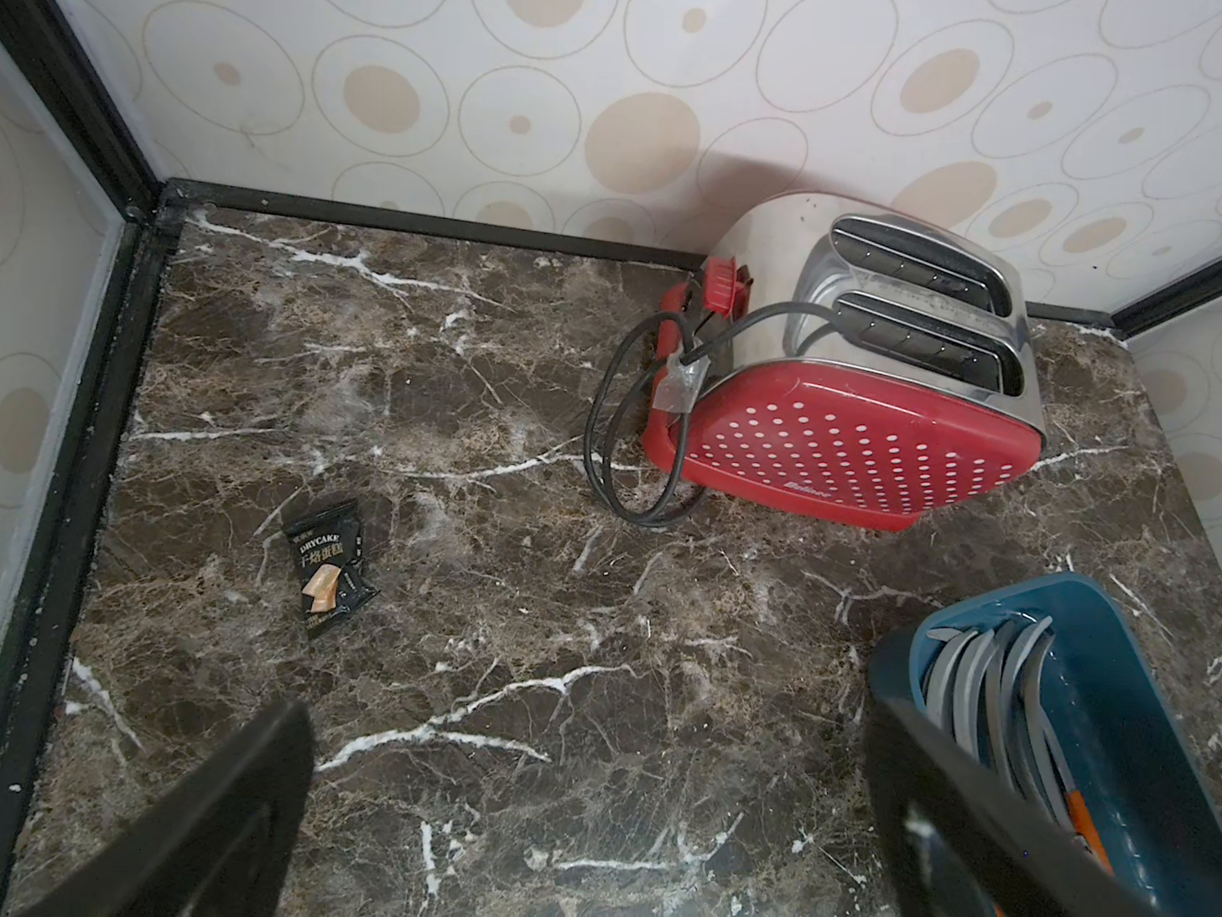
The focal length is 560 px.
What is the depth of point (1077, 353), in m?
0.726
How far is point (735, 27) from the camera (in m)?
0.426
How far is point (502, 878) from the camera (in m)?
0.377
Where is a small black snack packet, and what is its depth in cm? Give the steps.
Location: (325, 537)
Endpoints: (317, 513), (344, 616)
Apparent size = √((344 - 317)² + (616 - 513)²) = 106 px
Physical size ≈ 7.2 cm
Distance = focal length · physical size / apparent size = 560 · 7.2 / 106 = 38.0 cm
